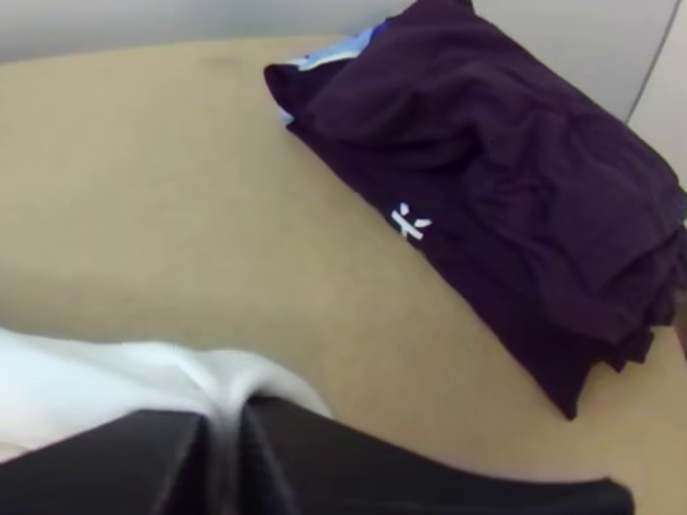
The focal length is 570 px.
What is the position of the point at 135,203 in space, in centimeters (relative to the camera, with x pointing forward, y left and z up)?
(37.7, 14.4, 3.9)

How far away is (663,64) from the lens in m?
0.704

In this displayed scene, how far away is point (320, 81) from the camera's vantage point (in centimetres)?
37.2

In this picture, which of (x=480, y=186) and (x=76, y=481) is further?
(x=480, y=186)

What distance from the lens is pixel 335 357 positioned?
0.325 m

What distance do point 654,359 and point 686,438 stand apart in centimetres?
5.9

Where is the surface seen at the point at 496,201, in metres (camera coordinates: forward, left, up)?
(0.312, -0.087, 0.031)

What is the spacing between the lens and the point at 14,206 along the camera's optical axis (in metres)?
0.364

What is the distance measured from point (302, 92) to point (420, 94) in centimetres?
9.9

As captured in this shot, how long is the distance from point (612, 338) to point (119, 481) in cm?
27.3

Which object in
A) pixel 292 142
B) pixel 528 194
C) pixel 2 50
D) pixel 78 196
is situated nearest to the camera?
pixel 528 194

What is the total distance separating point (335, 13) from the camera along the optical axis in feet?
1.864

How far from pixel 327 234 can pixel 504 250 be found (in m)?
0.122

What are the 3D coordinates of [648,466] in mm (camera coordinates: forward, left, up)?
(300, -197, -127)

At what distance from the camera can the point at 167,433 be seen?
73 millimetres

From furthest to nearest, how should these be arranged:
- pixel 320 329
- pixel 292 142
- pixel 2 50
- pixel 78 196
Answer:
1. pixel 2 50
2. pixel 292 142
3. pixel 78 196
4. pixel 320 329

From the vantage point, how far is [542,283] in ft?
0.931

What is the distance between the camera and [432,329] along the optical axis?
13.47 inches

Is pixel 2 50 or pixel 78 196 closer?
pixel 78 196

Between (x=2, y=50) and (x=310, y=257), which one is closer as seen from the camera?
(x=310, y=257)

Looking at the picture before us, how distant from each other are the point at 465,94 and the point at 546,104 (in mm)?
52

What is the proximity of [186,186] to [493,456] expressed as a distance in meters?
0.271

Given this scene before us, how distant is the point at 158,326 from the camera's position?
32.3 cm
